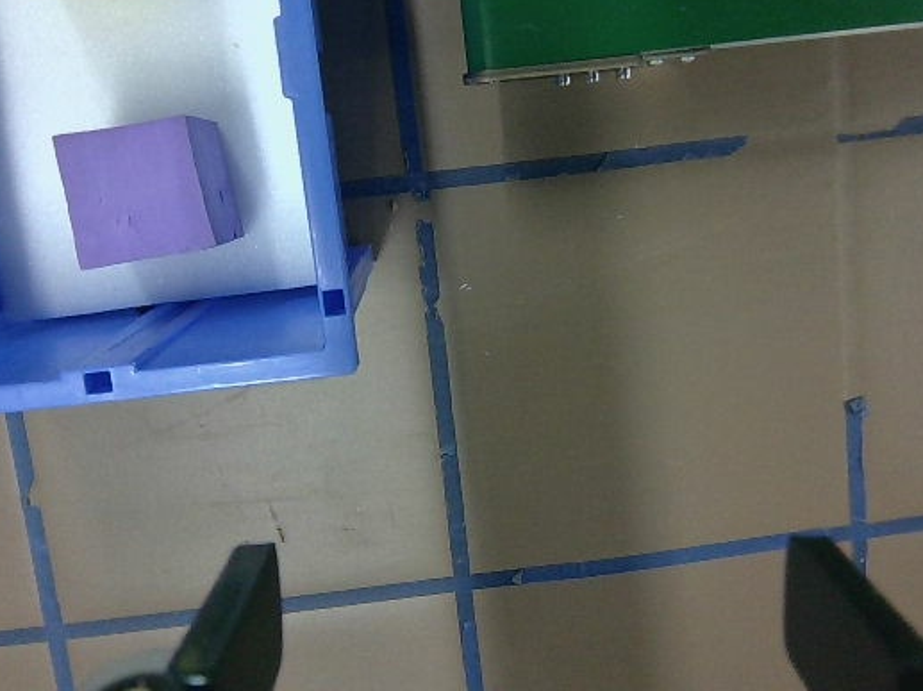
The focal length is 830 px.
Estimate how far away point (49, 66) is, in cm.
40.5
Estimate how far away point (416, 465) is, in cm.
47.5
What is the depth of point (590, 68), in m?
0.380
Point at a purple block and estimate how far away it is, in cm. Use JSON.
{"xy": [149, 191], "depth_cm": 35.8}
